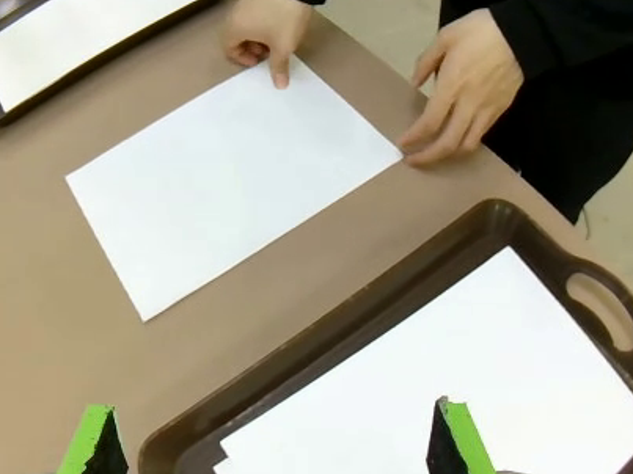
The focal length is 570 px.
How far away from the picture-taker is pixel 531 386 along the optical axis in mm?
428

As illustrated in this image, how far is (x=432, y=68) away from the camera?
50.9cm

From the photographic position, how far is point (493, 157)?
0.546 meters

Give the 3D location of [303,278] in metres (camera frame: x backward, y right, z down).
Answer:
(-0.498, -0.011, 0.037)

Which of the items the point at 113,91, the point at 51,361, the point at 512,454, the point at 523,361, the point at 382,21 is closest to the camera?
the point at 512,454

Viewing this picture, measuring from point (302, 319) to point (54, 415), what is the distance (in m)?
0.238

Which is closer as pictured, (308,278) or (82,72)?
(308,278)

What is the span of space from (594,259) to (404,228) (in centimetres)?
17.5

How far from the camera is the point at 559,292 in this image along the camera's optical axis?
1.523ft

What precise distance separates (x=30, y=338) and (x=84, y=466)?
0.442 metres

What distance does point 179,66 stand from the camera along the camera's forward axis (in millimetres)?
648

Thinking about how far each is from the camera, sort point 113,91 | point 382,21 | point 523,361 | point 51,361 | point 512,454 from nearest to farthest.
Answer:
point 512,454 → point 523,361 → point 51,361 → point 113,91 → point 382,21

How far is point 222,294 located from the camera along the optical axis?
0.496 metres

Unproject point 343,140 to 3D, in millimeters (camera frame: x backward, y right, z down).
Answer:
(-571, 28, -98)

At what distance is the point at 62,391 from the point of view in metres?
0.459

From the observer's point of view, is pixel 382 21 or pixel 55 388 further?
pixel 382 21

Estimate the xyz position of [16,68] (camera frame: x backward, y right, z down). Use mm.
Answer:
(-676, -406, -234)

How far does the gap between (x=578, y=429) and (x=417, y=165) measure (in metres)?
0.285

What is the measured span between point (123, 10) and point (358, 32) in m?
1.386

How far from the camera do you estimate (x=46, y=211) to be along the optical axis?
1.833 feet

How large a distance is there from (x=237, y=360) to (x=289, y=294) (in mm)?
73

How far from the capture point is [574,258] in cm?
45.7

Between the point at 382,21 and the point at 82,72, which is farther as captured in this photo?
the point at 382,21
